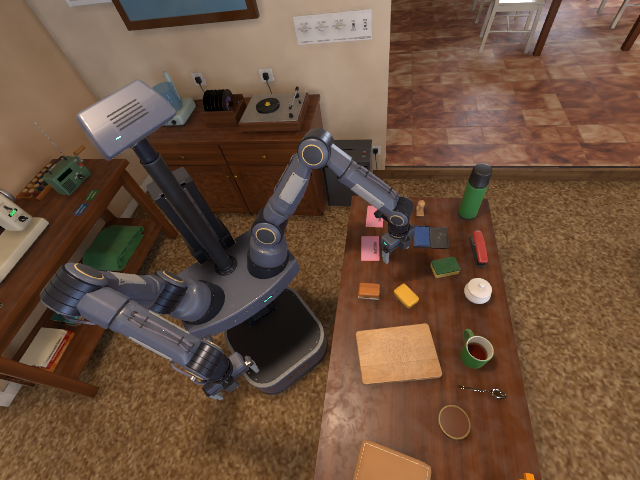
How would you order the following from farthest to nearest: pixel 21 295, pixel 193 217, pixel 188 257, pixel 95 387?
pixel 188 257 → pixel 95 387 → pixel 21 295 → pixel 193 217

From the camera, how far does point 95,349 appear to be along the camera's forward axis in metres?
2.111

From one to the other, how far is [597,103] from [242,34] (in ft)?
9.666

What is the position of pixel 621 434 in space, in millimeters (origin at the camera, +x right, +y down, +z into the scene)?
(1407, 908, 1488)

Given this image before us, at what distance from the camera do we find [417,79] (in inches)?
130.72

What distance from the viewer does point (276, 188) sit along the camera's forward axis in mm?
1028

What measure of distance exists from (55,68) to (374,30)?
2120 millimetres

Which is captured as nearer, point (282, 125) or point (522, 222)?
point (282, 125)

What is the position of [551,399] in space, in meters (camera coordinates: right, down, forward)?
(1.166, 0.803, 1.605)

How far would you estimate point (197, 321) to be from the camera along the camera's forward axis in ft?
3.595

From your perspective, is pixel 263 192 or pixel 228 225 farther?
pixel 228 225

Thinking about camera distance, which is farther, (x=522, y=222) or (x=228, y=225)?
(x=228, y=225)

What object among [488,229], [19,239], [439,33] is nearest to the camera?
[488,229]

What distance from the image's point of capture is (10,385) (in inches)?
77.49

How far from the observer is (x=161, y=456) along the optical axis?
5.550ft

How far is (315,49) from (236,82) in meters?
0.604

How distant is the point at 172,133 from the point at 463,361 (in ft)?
6.856

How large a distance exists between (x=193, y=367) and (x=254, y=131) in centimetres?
157.2

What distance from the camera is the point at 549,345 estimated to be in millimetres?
1753

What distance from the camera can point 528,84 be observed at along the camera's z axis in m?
3.010

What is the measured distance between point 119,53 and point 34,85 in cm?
55.3

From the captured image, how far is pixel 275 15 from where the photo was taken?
1808mm

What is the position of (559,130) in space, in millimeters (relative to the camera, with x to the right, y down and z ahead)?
(1946, -890, 2590)
